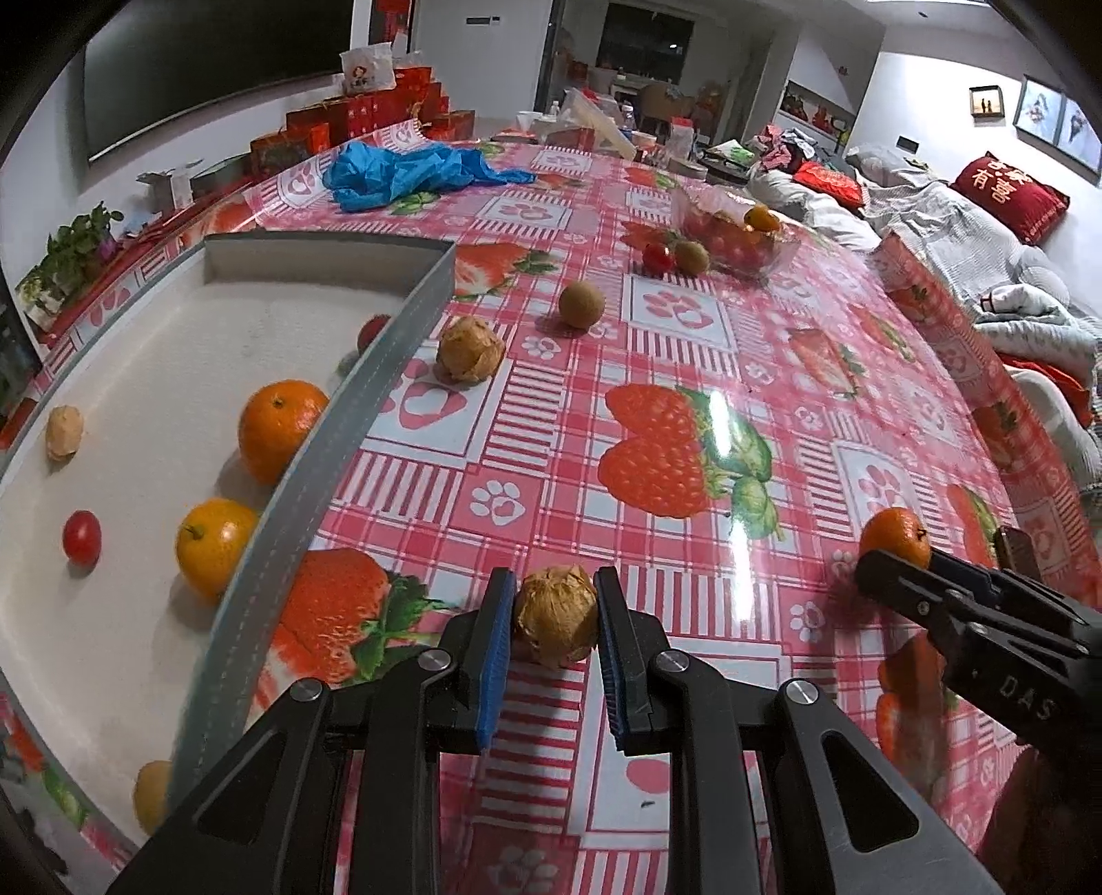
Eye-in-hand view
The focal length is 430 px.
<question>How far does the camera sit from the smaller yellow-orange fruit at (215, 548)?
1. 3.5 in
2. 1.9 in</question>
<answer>1</answer>
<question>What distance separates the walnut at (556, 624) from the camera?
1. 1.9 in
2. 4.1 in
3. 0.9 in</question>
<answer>2</answer>
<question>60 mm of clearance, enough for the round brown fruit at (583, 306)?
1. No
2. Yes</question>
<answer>2</answer>
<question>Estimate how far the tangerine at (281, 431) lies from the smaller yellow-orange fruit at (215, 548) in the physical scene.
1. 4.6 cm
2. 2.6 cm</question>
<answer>1</answer>
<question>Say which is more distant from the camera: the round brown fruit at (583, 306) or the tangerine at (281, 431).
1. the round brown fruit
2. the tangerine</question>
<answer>1</answer>
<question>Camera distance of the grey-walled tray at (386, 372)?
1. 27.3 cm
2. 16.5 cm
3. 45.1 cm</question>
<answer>2</answer>
